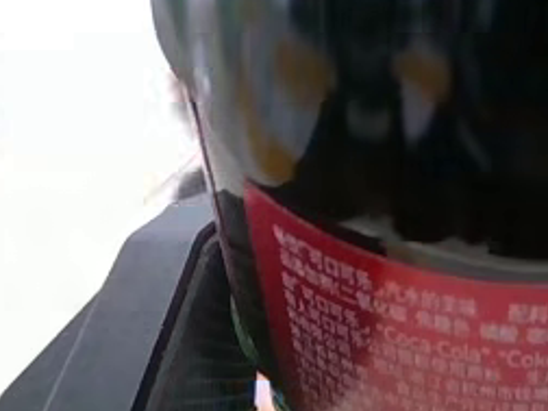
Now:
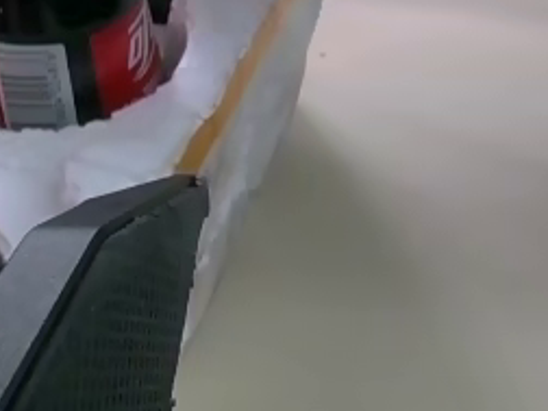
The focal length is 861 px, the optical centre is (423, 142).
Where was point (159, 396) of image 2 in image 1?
on the gripper
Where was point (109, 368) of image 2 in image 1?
on the gripper
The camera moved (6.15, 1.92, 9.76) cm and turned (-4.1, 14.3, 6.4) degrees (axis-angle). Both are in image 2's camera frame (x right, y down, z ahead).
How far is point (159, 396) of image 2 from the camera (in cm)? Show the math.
Same point in image 1: it moves with the camera, so can't triangulate
Estimated depth ≈ 8.6 cm
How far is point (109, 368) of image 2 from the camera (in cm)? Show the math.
Same point in image 1: it moves with the camera, so can't triangulate
Estimated depth ≈ 7.4 cm
